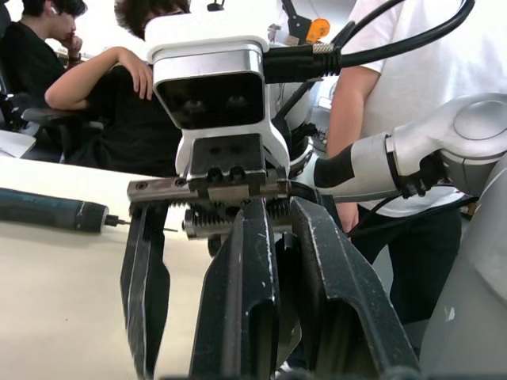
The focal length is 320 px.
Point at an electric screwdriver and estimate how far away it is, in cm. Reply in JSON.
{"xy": [48, 211], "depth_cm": 37.9}
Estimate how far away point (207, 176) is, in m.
0.14
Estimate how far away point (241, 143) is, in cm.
14.7
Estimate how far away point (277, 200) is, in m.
0.14
